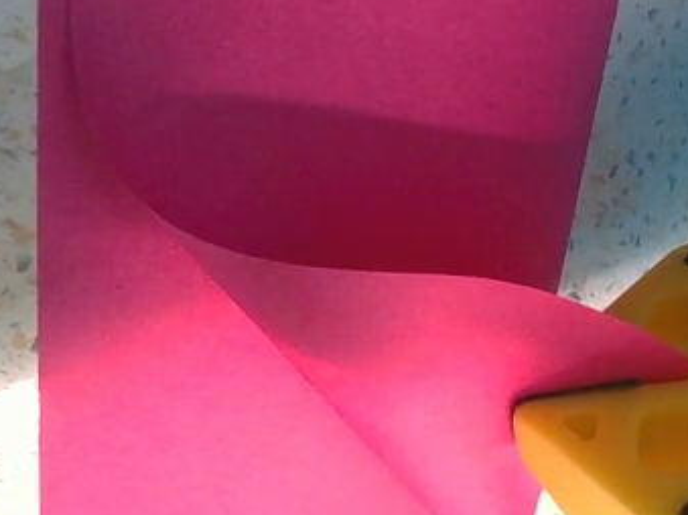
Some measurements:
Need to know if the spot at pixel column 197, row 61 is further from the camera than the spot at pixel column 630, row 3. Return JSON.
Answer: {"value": false}
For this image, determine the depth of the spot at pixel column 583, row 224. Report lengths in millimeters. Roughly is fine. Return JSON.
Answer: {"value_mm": 156}
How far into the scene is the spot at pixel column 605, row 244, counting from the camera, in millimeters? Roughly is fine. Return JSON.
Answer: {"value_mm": 161}
